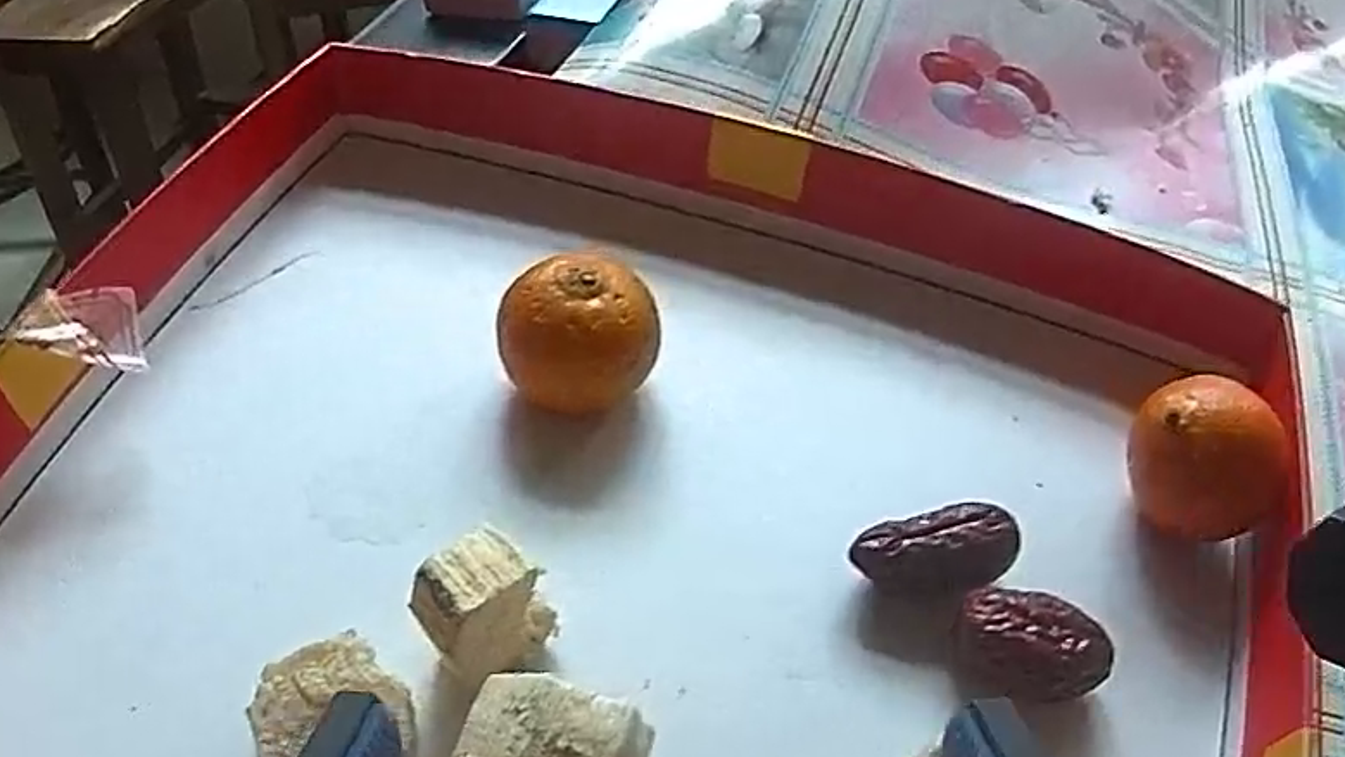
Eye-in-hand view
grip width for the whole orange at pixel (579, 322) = 3.2 cm
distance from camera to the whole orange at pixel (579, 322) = 20.4 cm
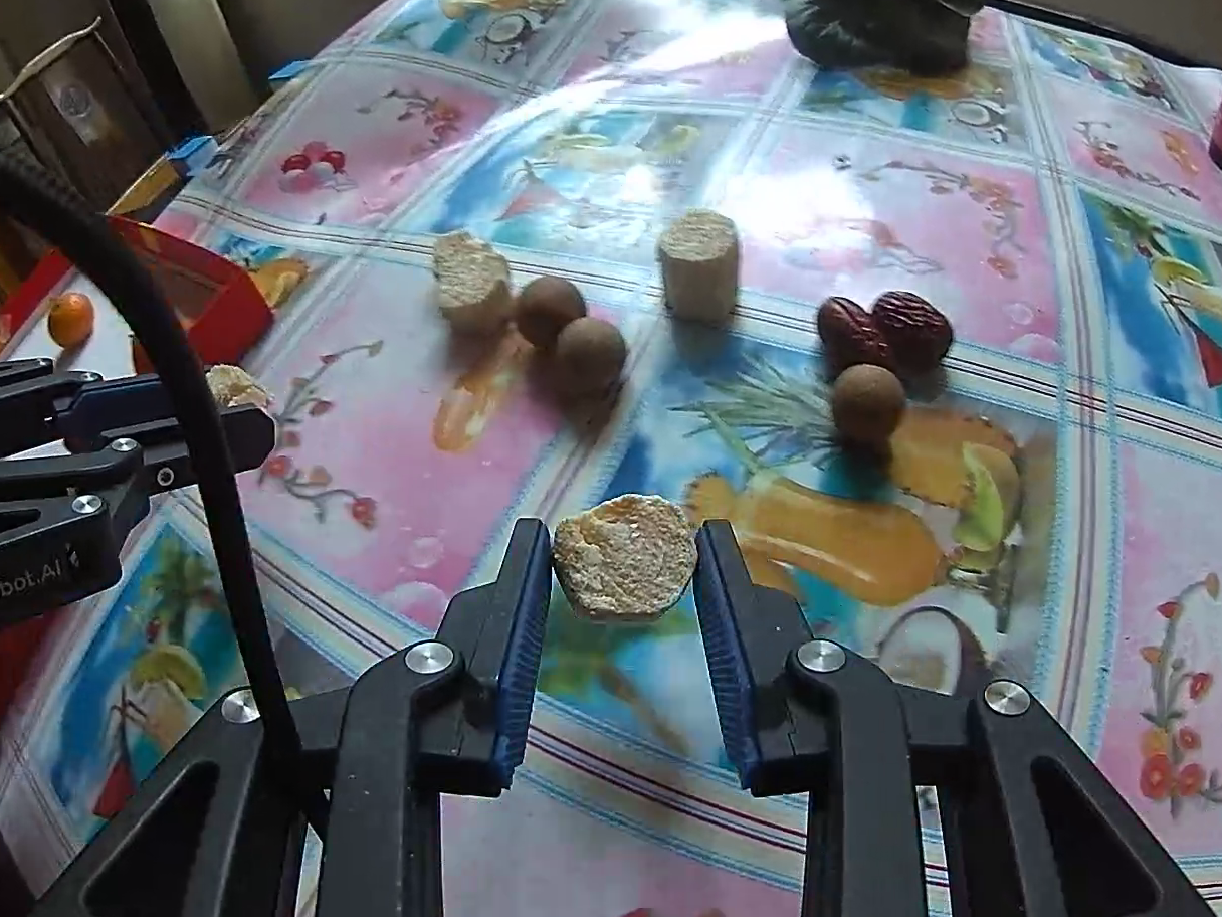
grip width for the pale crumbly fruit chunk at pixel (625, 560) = 2.7 cm
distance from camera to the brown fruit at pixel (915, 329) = 17.0 cm
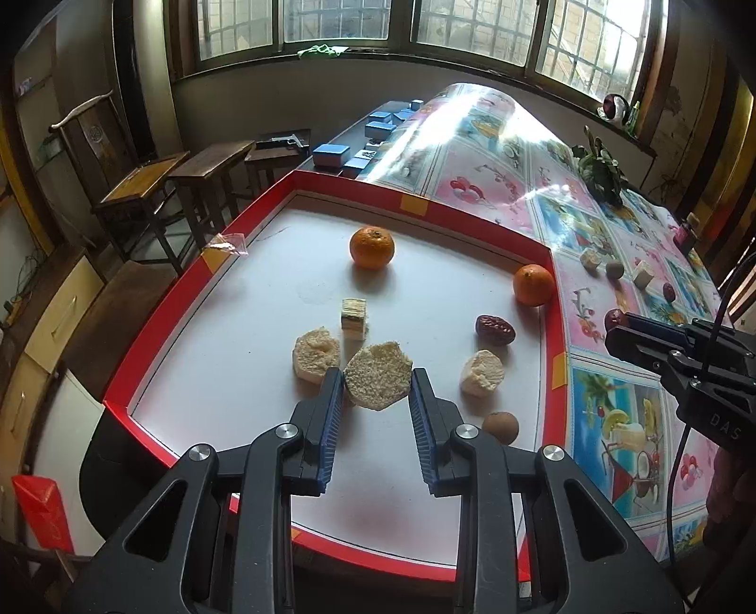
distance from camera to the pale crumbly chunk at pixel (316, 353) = 15.7 cm
